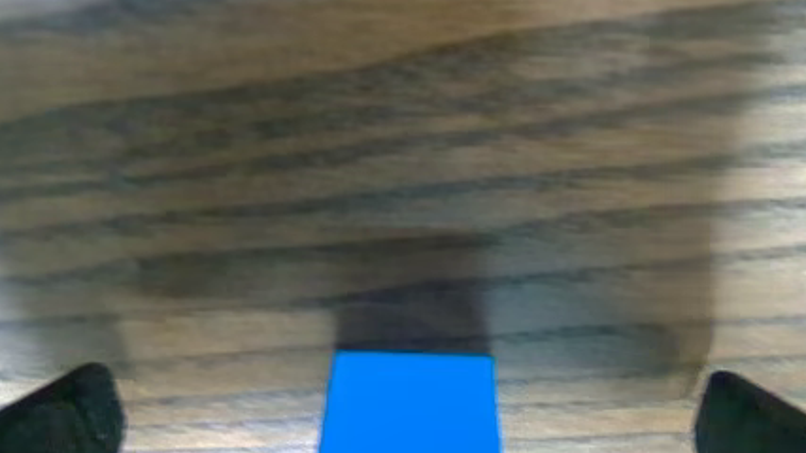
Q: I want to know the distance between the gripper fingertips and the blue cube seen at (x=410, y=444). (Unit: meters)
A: 0.014 m
